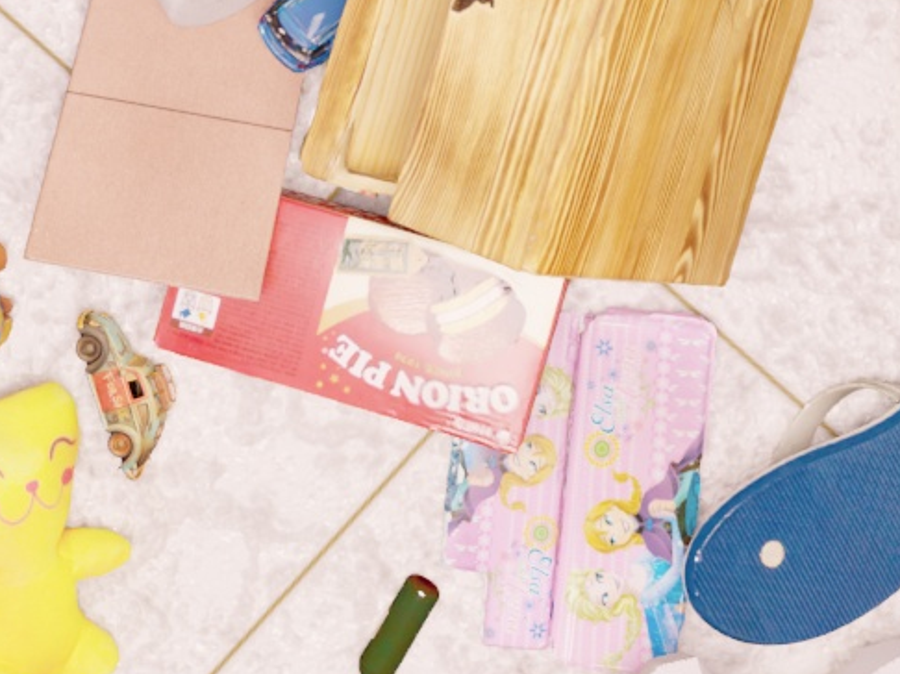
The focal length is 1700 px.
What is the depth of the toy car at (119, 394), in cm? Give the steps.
Edge pixels: (84, 311), (139, 477)
Real size ≈ 11.1 cm
Apparent size = √((139 − 84)² + (477 − 311)²) = 175 px
Distance from the camera = focal length × real size ÷ apparent size = 1700 × 11.1 ÷ 175 = 107.8 cm
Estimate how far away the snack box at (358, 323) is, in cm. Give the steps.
Edge pixels: (164, 294), (534, 404)
Real size ≈ 23.9 cm
Apparent size = √((534 − 164)² + (404 − 294)²) = 386 px
Distance from the camera = focal length × real size ÷ apparent size = 1700 × 23.9 ÷ 386 = 105.3 cm
